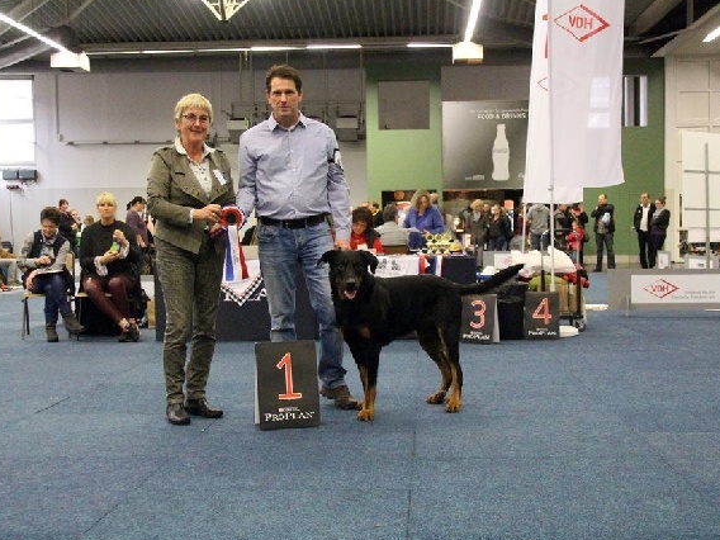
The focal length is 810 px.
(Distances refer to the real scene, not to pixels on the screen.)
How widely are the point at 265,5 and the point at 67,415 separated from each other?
40.6 feet

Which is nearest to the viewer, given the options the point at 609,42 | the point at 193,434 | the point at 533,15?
the point at 193,434

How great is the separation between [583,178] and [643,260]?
10.1 m

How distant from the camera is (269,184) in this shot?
11.9ft

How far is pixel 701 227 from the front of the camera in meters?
8.61

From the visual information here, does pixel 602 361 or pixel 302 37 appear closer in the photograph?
pixel 602 361

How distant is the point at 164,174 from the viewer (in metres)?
3.59

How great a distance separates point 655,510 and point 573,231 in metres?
11.4

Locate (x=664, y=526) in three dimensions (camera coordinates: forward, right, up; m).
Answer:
(2.19, 0.83, -0.70)

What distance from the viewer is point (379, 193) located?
18401 mm

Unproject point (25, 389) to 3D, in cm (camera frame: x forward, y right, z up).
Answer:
(461, -190, -68)

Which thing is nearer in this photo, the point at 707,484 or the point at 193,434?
the point at 707,484

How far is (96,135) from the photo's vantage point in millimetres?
19665

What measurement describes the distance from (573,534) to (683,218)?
23.9ft

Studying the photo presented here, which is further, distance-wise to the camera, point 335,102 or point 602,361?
point 335,102

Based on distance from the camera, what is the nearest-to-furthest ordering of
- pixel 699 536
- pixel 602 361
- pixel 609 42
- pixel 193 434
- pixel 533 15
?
pixel 699 536, pixel 193 434, pixel 602 361, pixel 609 42, pixel 533 15

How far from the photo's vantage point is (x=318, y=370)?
399 centimetres

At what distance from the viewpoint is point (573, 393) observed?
4.15 meters

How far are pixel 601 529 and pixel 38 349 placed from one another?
17.3 ft

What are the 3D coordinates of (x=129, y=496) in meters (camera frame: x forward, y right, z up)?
(2.57, -0.73, -0.72)

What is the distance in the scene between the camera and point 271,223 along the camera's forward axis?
3.67m

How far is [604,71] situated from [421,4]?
9658mm

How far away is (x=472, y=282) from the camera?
21.1 feet
